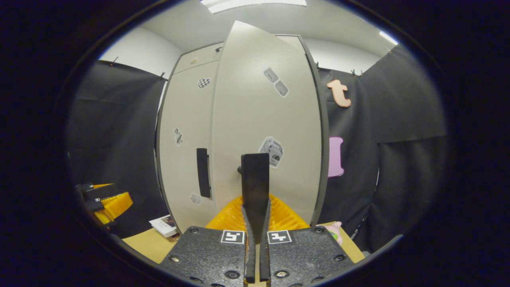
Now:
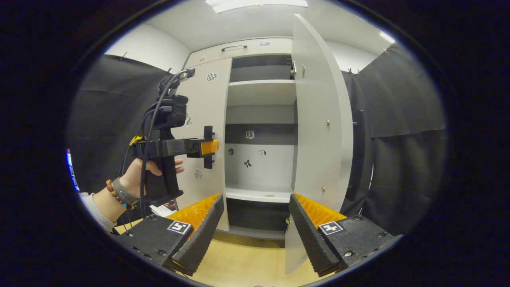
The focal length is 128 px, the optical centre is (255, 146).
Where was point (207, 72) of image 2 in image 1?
[199, 77]
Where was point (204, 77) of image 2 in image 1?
[196, 83]
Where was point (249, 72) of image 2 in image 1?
hidden
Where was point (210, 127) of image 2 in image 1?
[203, 150]
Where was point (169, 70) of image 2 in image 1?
[162, 75]
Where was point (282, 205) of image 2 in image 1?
hidden
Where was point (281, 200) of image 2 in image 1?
hidden
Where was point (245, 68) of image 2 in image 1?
hidden
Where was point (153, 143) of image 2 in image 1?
moved
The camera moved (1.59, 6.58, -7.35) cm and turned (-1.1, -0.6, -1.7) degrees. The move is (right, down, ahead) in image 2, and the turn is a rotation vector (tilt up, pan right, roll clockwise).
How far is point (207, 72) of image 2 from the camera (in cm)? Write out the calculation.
Match in image 1: (199, 77)
Lens distortion: too large to triangulate
Depth ≈ 41.2 cm
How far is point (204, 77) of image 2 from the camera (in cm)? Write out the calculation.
Match in image 1: (196, 83)
Lens distortion: too large to triangulate
Depth ≈ 41.3 cm
